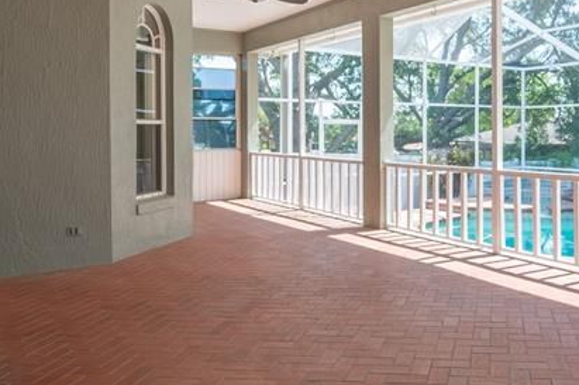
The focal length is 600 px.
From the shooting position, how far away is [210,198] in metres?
10.5

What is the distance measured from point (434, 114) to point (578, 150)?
2741mm

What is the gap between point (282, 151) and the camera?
10918 mm

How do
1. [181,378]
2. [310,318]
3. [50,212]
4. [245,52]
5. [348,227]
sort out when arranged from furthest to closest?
[245,52] > [348,227] > [50,212] > [310,318] > [181,378]

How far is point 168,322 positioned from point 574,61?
725 centimetres

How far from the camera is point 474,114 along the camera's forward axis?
11.0 m

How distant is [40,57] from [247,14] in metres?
3.83

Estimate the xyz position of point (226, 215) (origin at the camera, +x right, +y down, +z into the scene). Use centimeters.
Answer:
(-72, 25, 854)

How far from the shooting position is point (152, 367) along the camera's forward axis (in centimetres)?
336

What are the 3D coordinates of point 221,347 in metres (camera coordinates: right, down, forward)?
(-0.30, 0.80, 3.56)

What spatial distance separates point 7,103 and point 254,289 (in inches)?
99.1

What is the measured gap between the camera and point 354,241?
246 inches

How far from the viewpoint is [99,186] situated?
5.85 m

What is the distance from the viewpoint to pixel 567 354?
298 centimetres

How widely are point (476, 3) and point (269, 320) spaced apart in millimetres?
3745

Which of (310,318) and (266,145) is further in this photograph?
(266,145)

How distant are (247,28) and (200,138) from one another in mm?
2022

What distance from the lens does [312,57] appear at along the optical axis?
11.6 m

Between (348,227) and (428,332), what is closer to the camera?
(428,332)

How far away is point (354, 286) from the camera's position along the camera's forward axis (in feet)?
15.0

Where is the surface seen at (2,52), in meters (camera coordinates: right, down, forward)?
(-2.16, -1.15, 5.38)

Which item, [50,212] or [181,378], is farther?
[50,212]

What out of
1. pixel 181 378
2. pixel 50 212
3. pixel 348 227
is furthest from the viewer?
pixel 348 227
